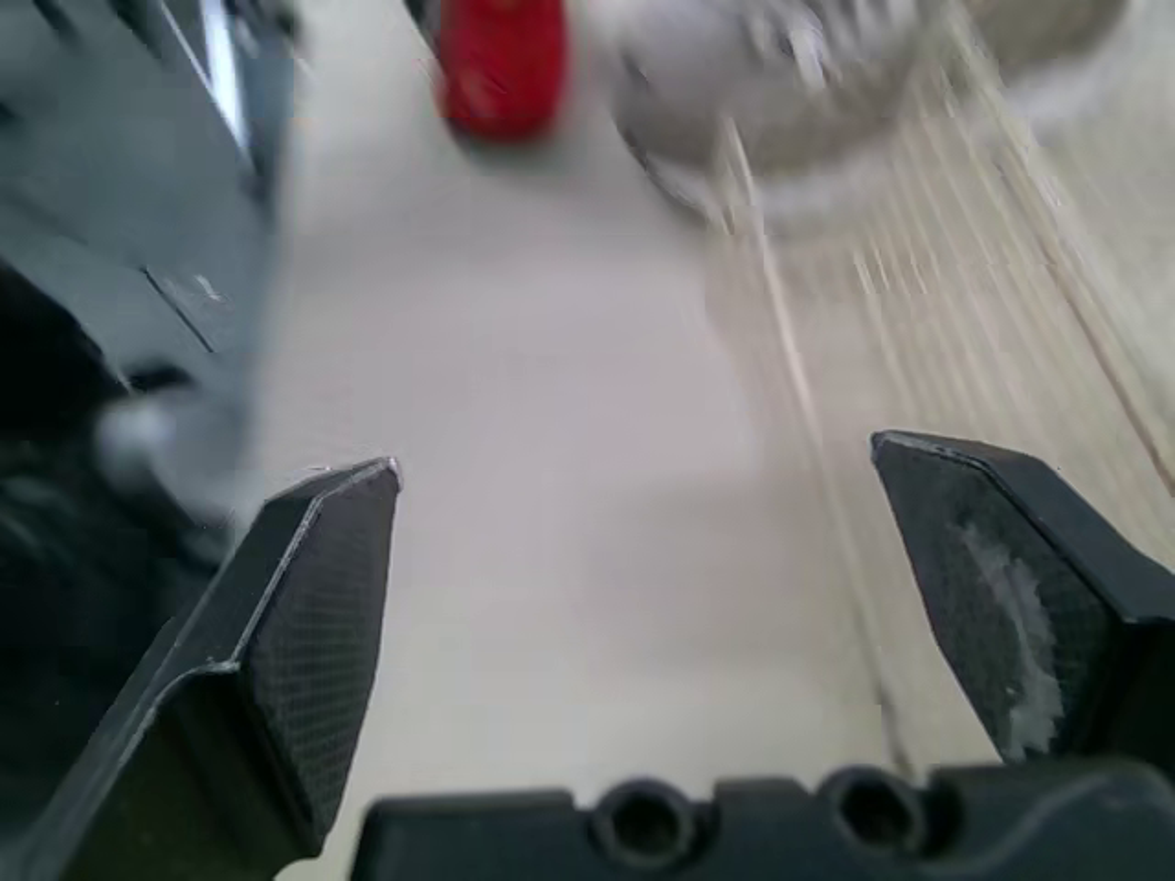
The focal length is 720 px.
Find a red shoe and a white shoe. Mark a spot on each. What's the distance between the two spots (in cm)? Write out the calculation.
Red shoe: at (503, 78), depth ≈ 36.5 cm
White shoe: at (764, 63), depth ≈ 32.8 cm
Difference across the image ≈ 12.5 cm
Depth difference = 36.5 − 32.8 = 3.7 cm
Distance = √(difference across the image² + depth difference²) = √(12.5² + 3.7²) = 13.0 cm
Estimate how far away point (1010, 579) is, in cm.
7.2
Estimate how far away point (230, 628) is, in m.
0.06
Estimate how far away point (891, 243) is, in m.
0.35
